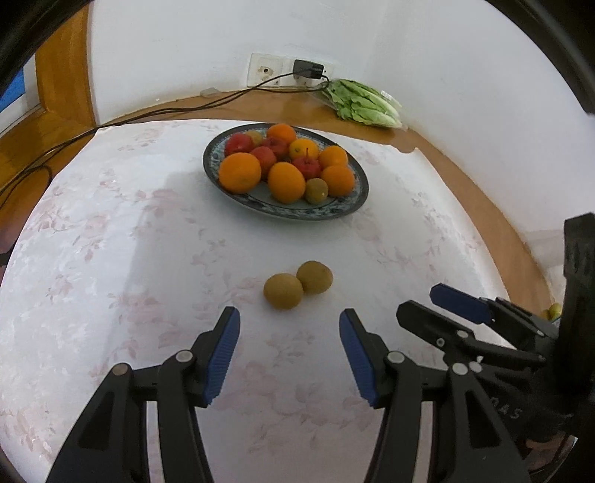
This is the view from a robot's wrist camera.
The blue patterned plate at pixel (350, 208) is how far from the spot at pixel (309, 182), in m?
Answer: 0.044 meters.
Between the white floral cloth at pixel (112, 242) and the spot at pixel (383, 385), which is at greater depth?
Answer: The white floral cloth at pixel (112, 242).
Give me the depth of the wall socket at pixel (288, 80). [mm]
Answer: 447 millimeters.
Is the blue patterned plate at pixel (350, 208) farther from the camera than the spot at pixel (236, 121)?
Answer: No.
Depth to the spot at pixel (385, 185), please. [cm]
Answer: 27.3 centimeters.
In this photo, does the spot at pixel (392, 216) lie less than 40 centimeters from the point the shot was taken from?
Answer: Yes.
